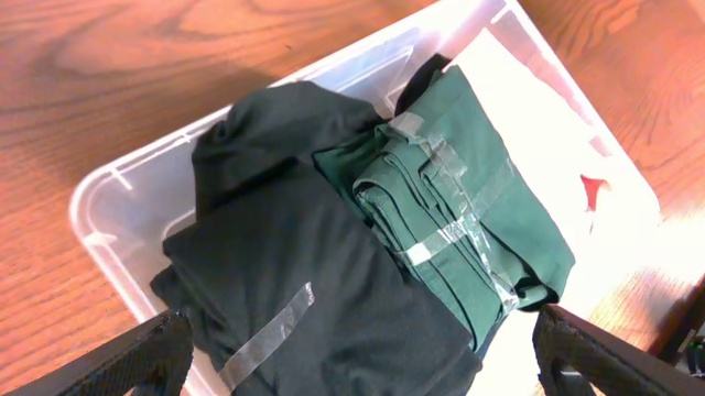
Would moving the gripper 25 centimetres in its pointing direction leave it still before the black garment @ (297, 253)? Yes or no?
No
Within 4 centimetres, is the end effector aimed at the green garment @ (463, 209)? Yes or no?
No
If we only count the gripper's forward direction, how far is the green garment @ (463, 209) from the fingertips? Use cm. Tell me briefly.
Around 14.0 centimetres forward.
